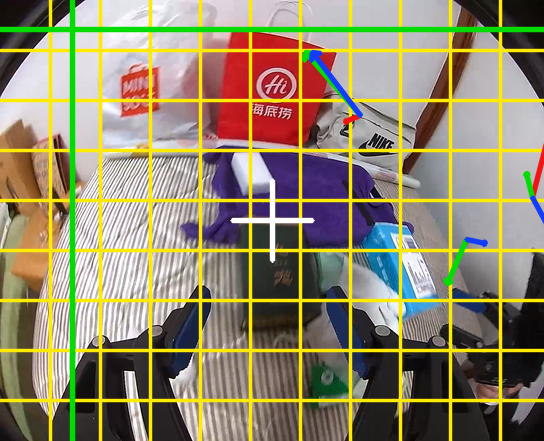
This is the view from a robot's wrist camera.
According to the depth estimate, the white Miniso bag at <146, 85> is 25 centimeters from the camera.
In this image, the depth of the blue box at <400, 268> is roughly 26 centimeters.
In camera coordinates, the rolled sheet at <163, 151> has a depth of 36 centimeters.
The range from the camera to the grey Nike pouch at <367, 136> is 46 centimeters.
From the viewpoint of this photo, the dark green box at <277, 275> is 20 centimeters away.
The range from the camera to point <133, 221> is 27 centimeters.
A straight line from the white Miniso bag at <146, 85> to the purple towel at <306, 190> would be 37 centimeters long.
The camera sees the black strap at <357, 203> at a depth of 41 centimeters.
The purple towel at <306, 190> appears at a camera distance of 40 centimeters.
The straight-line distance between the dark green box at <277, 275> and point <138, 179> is 31 centimeters.
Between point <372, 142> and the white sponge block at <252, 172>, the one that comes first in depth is the white sponge block at <252, 172>.
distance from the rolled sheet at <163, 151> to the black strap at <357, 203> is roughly 41 centimeters
